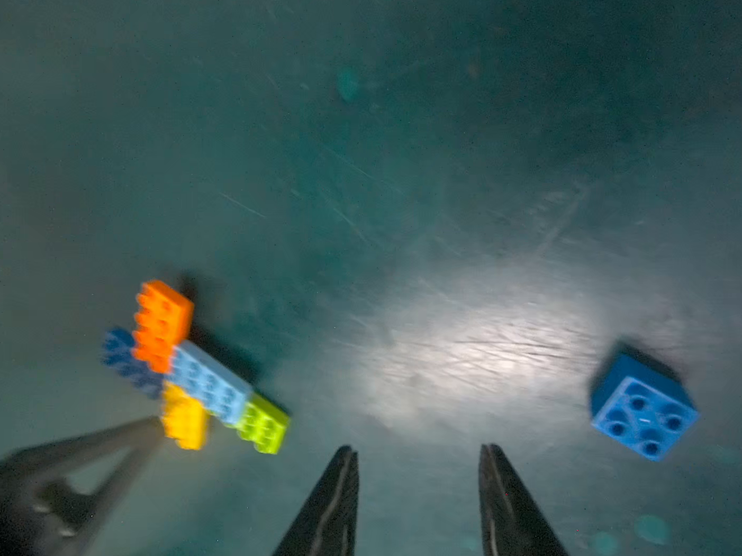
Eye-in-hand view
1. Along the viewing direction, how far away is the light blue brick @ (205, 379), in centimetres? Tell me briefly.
I'd say 26.1 cm.
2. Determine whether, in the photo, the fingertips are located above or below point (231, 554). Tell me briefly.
The fingertips appear above point (231, 554) in the photo.
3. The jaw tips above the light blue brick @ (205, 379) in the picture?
No.
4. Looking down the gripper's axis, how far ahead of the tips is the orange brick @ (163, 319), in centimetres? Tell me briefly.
The orange brick @ (163, 319): 15.4 cm.
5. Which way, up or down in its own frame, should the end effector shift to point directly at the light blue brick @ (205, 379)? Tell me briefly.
Move the gripper down.
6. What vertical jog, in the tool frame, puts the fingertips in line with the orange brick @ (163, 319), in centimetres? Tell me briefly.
Go 5.9 cm down.
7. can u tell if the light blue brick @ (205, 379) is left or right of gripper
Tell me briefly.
Easy: left.
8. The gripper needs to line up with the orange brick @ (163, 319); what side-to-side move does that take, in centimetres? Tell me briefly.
Estimate: 17.7 cm left.
